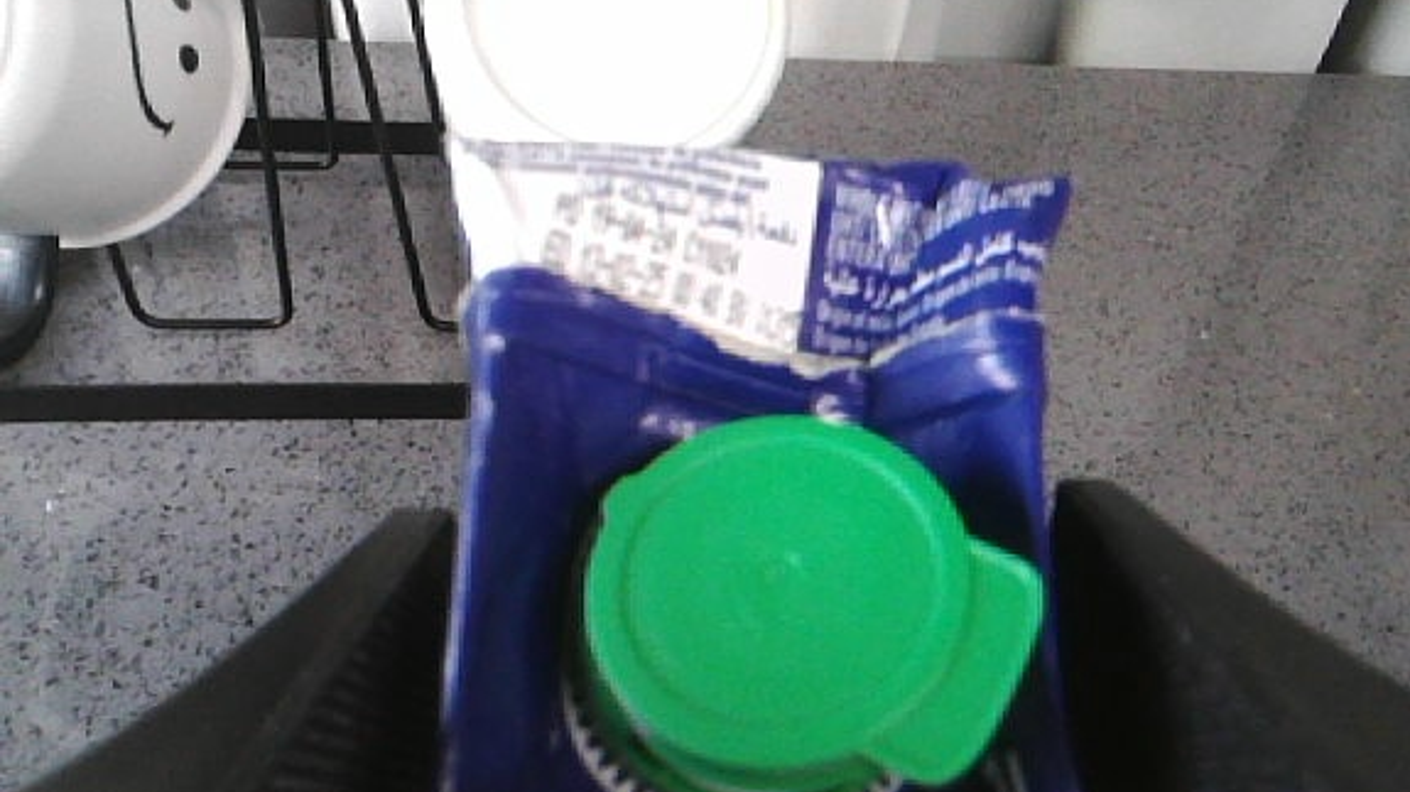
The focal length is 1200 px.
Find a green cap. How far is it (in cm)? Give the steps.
Pixel: (798, 619)
Edge pixels: (589, 656), (1023, 561)
Apparent size = √((1023 − 589)² + (656 − 561)²) = 444 px
Physical size ≈ 3.3 cm
Depth = focal length × physical size / apparent size = 1200 × 3.3 / 444 = 8.9 cm
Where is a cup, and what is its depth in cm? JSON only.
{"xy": [123, 30], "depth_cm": 24.7}
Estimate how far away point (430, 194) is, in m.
0.41
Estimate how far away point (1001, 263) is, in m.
0.11
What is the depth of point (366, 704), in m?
0.09
